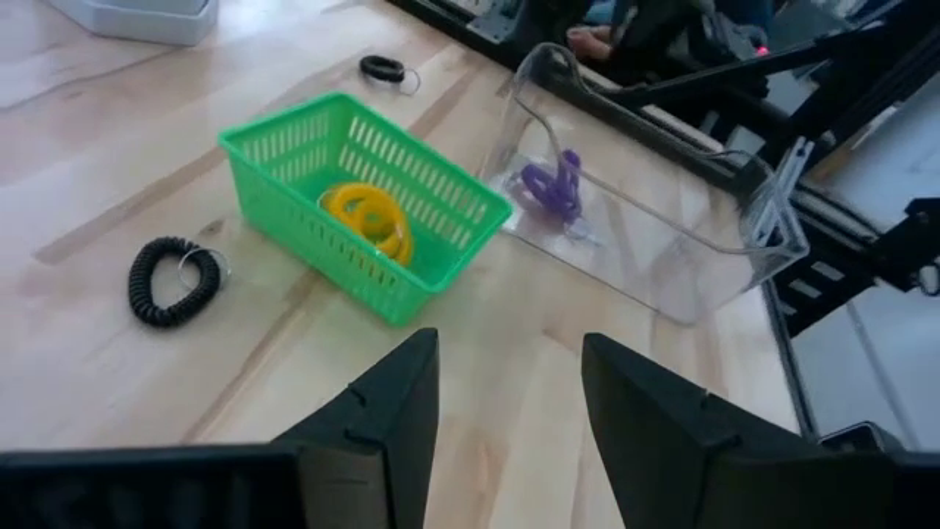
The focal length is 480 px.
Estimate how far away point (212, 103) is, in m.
0.370
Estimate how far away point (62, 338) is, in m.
0.215
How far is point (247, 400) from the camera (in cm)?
23.3
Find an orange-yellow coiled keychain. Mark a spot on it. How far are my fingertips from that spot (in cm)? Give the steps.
Where the fingertips would meet: at (518, 353), depth ≈ 11.0 cm
Orange-yellow coiled keychain: at (367, 218), depth ≈ 32.9 cm
Ahead = object depth - fingertip depth = 32.9 - 11.0 = 21.9 cm
Right of the fingertips ≈ -8.4 cm
Down from the fingertips ≈ -5.5 cm
Total distance = √(ahead² + right² + down²) = √(21.9² + (-8.4)² + (-5.5)²) = 24.1 cm
